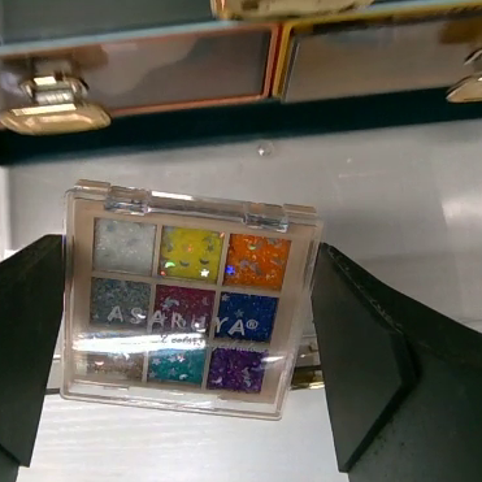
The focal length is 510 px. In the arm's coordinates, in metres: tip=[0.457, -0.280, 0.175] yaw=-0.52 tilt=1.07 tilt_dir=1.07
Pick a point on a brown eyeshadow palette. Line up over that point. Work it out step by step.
Brown eyeshadow palette: at (190, 286)
Spot straight below the gripper: (188, 254)
Gap right in the image ≈ 0.001 m
Gap up in the image ≈ -0.009 m
Image right, in the arm's axes = (cos(yaw), sin(yaw)) = (cos(-0.52), sin(-0.52)) = (0.868, -0.497)
Image up, in the arm's axes = (-sin(yaw), cos(yaw)) = (0.497, 0.868)
Move = gap right × image right + gap up × image up = 0.001 × (0.868, -0.497) + (-0.009) × (0.497, 0.868) = (-0.004, -0.008) m
Target = tip + move = (0.457, -0.280) + (-0.004, -0.008) = (0.453, -0.288) m
Length of the move = √((-0.004)² + (-0.008)²) = 0.009 m
Lined up to begin with (within 0.02 m)? 0.009 < 0.02, so yes
